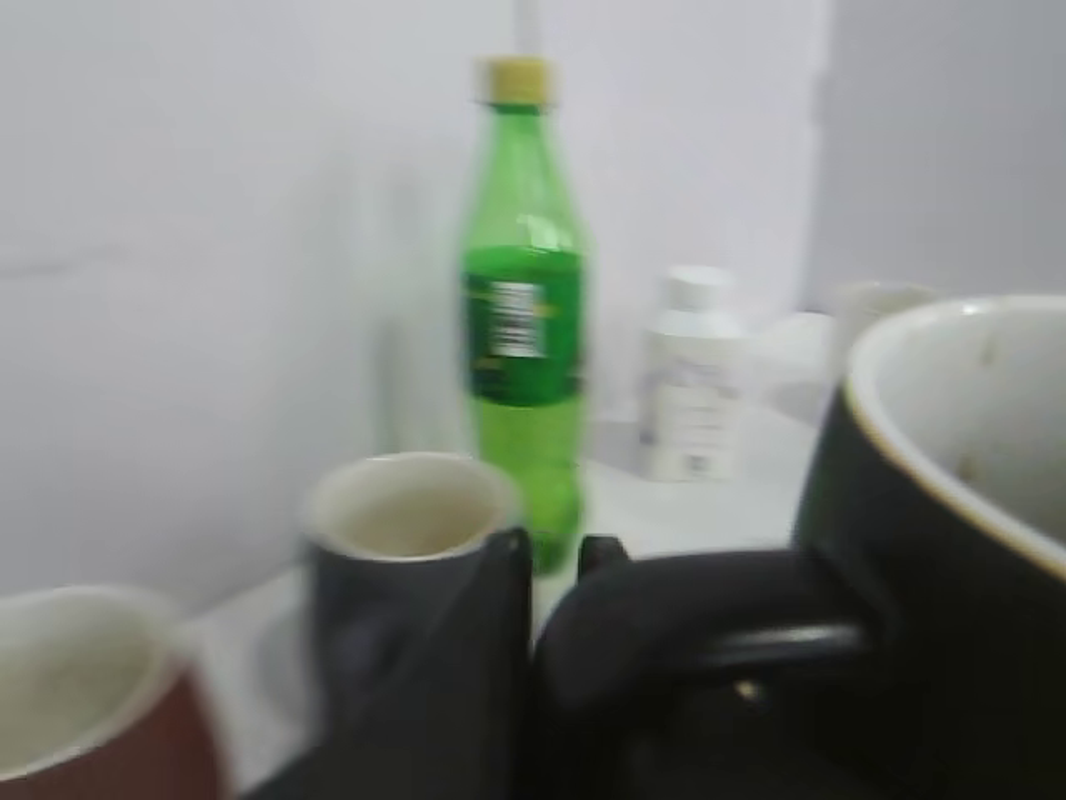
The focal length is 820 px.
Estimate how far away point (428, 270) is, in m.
0.441
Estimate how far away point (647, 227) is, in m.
0.587
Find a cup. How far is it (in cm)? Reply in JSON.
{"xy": [109, 742], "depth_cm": 20.4}
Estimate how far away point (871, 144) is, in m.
0.745
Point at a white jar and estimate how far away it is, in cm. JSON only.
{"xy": [697, 342], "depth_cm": 45.9}
